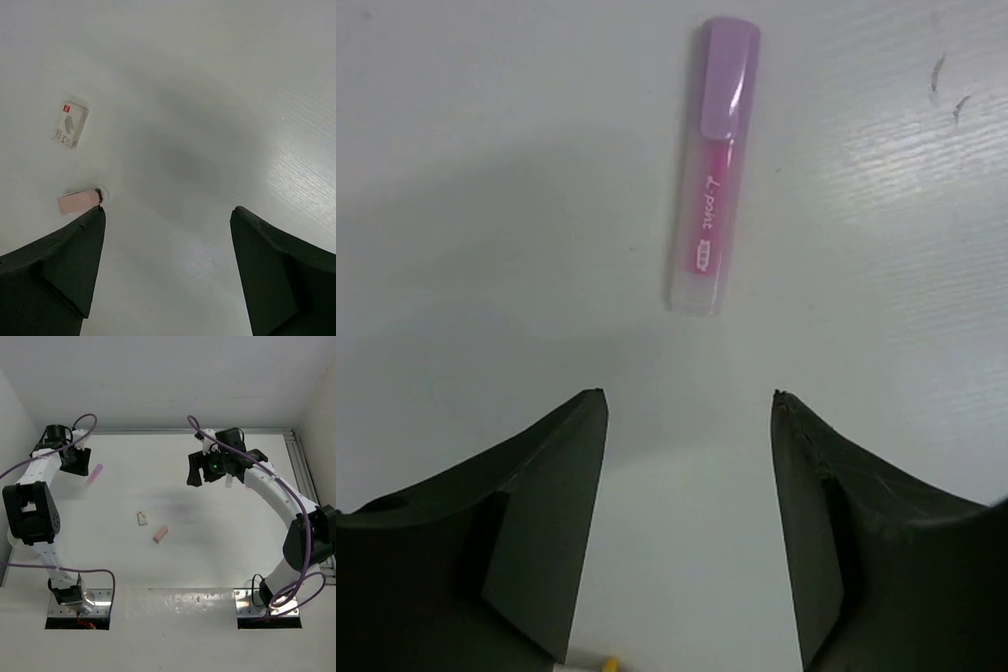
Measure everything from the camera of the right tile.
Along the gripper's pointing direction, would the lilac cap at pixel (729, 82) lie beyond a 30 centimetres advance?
nope
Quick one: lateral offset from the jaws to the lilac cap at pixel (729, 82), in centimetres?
1.6 centimetres to the right
